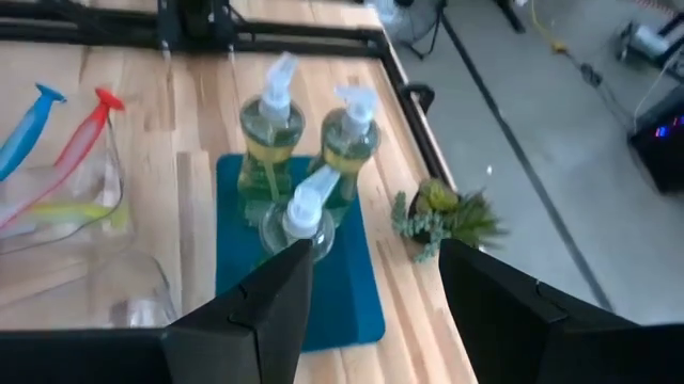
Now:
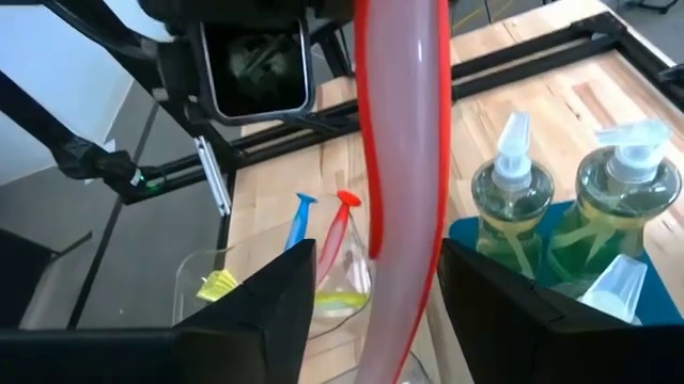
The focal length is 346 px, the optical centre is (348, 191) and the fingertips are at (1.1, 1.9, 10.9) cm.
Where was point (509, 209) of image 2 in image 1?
[269, 135]
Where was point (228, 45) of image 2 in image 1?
out of view
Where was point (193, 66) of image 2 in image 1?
out of view
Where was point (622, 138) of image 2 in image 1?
[351, 94]
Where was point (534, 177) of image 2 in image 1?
[292, 114]
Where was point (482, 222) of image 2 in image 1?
[246, 155]
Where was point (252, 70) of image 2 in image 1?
out of view
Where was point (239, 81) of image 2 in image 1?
out of view
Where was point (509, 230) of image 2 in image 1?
[267, 159]
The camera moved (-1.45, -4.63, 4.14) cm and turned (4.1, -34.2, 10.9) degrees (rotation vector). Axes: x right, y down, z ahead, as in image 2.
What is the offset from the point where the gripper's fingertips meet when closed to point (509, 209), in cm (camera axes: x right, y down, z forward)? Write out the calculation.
In image 1: (269, 135)
Lens distortion: small
With the camera's turn undone = (269, 135) rotated by (-4.1, 34.2, -10.9) degrees = (474, 155)
Disparity in y = 155 - 209 = -54 px
Pixels from centre = 155 - 191 = -36 px
Depth = (focal length * move down - pixels from centre * move ahead) / disparity = (346 * (-4.63) - (-36) * 4.14) / (-54) = (-1601.98 - (-149.04)) / (-54) = -1452.94 / (-54) = 26.9 cm
Right of the camera = (x - centre x) * depth / focal length = (509 - 348) * 26.9 / 346 = 12.5 cm
Down from the camera = (y - centre y) * depth / focal length = (209 - 191) * 26.9 / 346 = 1.4 cm
Offset = (right, down, depth) - fingertips = (12.5, 1.4, 26.9) - (1.1, 1.9, 10.9) = (11.4, -0.5, 16.0) cm
Between the fingers? no
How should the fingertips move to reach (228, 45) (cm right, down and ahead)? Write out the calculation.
In image 1: out of view, so can't triangulate
Estimated depth ~ 14.4 cm
Right of the camera ~ -5.1 cm
Down from the camera ~ -6.2 cm
Offset = (right, down, depth) - fingertips = (-5.1, -6.2, 14.4) - (1.1, 1.9, 10.9) = (-6.2, -8.1, 3.5) cm
Between the fingers? no
